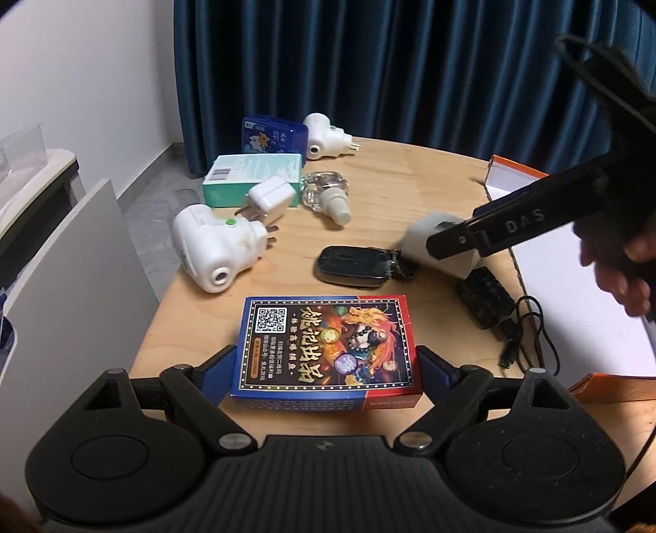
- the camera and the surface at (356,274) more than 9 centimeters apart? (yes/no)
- Yes
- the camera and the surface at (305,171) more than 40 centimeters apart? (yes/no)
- No
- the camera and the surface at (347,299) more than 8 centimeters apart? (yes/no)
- Yes
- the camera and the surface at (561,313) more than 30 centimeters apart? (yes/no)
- No
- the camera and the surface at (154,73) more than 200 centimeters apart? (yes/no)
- No
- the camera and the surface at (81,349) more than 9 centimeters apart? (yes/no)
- Yes
